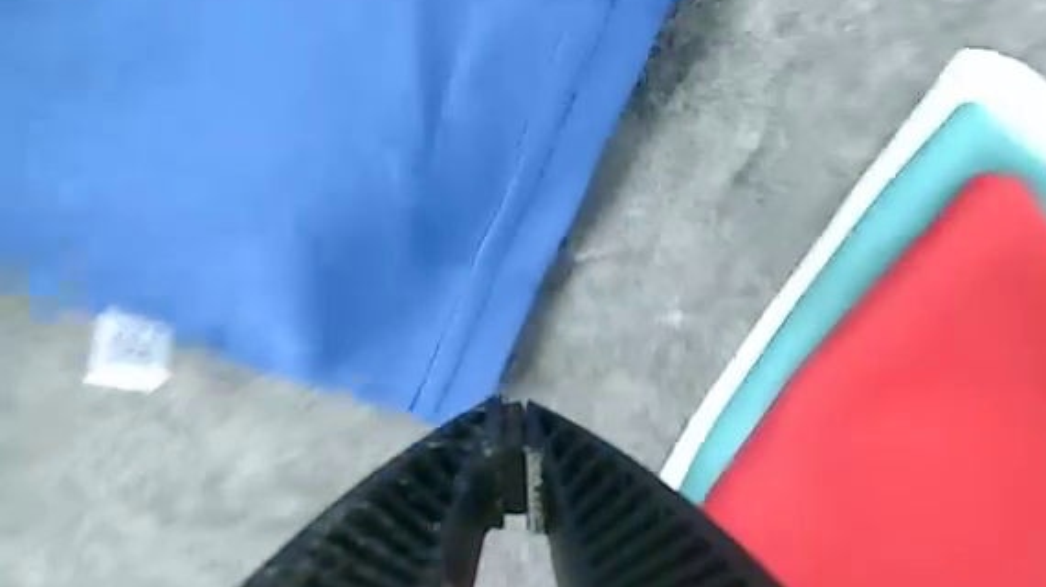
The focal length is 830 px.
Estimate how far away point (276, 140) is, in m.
0.19
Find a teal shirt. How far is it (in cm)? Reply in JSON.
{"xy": [826, 307], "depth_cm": 17.7}
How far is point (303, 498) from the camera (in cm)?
21.8
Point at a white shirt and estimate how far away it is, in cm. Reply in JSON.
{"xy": [991, 77], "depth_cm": 17.6}
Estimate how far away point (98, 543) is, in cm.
22.3
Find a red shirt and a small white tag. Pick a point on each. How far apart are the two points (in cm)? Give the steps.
Red shirt: at (955, 437), depth ≈ 17.3 cm
Small white tag: at (127, 349), depth ≈ 20.4 cm
Difference in the image plane ≈ 18.9 cm
Depth difference = 20.4 - 17.3 = 3.1 cm
Distance = sqrt(difference in the image plane^2 + depth difference^2) = sqrt(18.9^2 + 3.1^2) = 19.2 cm
